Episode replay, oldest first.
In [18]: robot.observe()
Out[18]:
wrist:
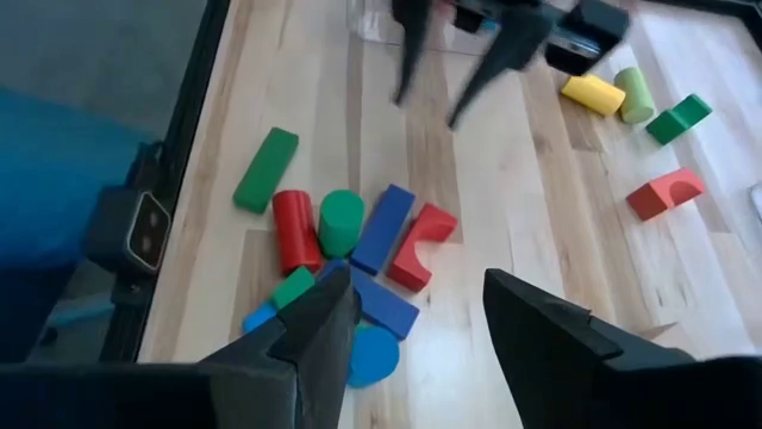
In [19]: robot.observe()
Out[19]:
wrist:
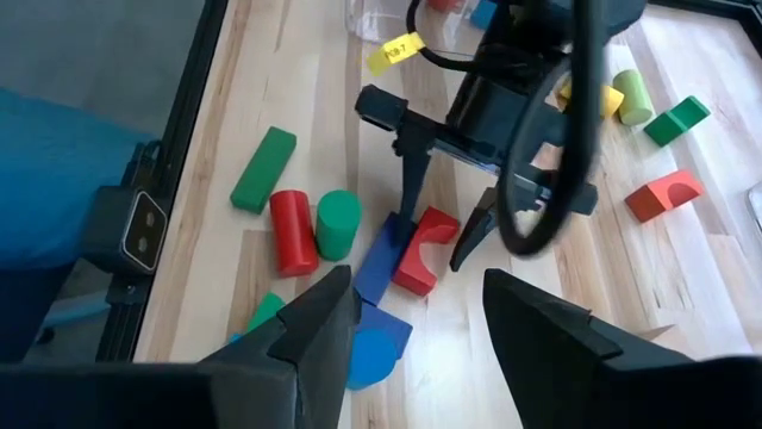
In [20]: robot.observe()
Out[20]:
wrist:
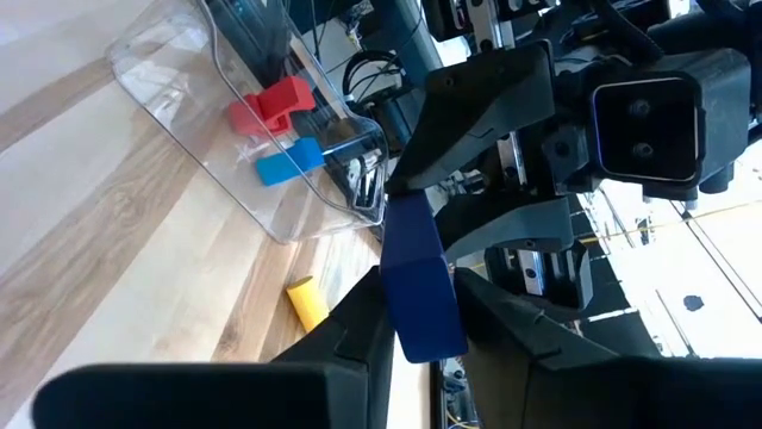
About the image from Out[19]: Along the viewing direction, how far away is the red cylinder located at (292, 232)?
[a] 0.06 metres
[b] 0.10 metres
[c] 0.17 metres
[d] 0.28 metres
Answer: [d] 0.28 metres
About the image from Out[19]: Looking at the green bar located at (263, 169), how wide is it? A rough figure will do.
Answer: 0.03 metres.
